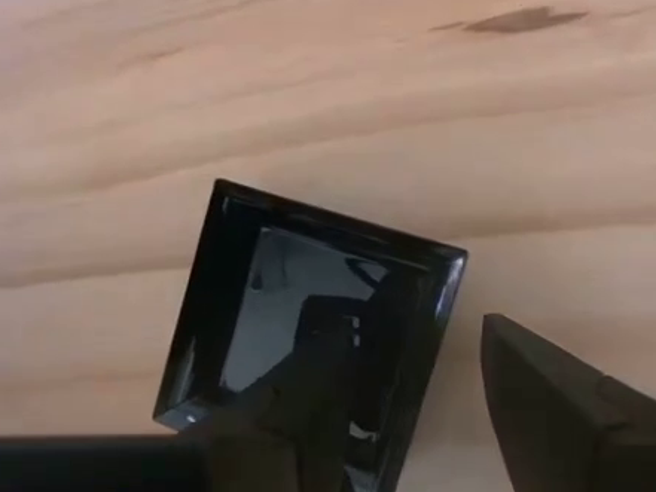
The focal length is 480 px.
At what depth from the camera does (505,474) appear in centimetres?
11.0

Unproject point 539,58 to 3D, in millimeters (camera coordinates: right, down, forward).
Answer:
(50, -44, 110)

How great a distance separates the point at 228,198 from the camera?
0.118 metres

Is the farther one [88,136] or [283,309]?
[88,136]

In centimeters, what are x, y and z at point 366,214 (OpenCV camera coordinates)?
(1.0, -0.8, 12.3)

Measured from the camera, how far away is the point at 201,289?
0.121 meters

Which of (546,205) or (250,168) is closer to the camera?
(546,205)

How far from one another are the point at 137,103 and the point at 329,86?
2.31 inches

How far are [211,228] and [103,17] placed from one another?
0.081 m

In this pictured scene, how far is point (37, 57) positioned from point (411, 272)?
5.33 inches

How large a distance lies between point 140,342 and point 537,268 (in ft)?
0.365

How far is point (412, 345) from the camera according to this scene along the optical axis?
10.8cm

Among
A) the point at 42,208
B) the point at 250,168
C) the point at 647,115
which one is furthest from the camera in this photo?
the point at 42,208

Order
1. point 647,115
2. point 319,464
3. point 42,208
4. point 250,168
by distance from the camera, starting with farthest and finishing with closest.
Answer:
point 42,208 → point 250,168 → point 647,115 → point 319,464

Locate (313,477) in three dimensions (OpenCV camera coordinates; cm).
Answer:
(-0.2, 3.1, 6.5)

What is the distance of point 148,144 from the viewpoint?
14.5 centimetres

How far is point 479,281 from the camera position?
11.3cm

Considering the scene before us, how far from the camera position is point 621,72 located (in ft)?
0.340

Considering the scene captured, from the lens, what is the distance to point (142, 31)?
146 millimetres

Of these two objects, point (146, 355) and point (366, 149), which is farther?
point (146, 355)

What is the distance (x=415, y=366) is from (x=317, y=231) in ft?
0.127

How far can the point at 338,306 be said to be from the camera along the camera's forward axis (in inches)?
4.60
